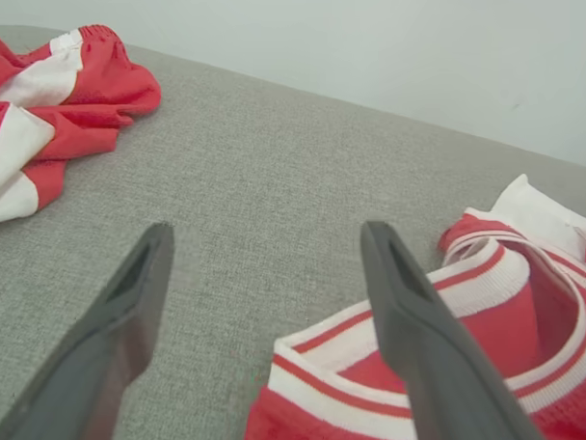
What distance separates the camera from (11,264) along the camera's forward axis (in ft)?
0.631

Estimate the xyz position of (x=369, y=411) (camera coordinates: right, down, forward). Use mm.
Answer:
(28, 71, 171)

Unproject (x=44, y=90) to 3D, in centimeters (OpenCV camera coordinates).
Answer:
(-14.2, -7.5, 25.5)

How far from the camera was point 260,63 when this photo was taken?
0.590m

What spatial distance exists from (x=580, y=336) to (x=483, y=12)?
46.7 centimetres

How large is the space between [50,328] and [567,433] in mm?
206

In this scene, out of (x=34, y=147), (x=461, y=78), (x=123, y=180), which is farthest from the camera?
(x=461, y=78)

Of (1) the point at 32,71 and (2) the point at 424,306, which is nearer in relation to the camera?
(2) the point at 424,306

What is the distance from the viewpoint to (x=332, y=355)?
18.7 centimetres

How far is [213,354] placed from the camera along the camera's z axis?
0.607 ft

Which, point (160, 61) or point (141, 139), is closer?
point (141, 139)

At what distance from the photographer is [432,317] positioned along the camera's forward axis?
0.080 metres

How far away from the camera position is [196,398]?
0.562 feet

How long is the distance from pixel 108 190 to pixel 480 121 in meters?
0.521

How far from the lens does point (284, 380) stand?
17.5 cm

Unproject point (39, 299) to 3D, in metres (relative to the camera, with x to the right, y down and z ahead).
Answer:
(-0.105, 0.033, 0.184)

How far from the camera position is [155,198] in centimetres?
24.5

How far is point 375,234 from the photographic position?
0.335ft

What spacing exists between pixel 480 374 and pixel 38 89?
0.269 meters

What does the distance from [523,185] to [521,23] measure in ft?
1.009

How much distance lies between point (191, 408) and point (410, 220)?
174 mm

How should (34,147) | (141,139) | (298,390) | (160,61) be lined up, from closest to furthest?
(298,390)
(34,147)
(141,139)
(160,61)

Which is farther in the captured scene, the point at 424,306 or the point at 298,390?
the point at 298,390
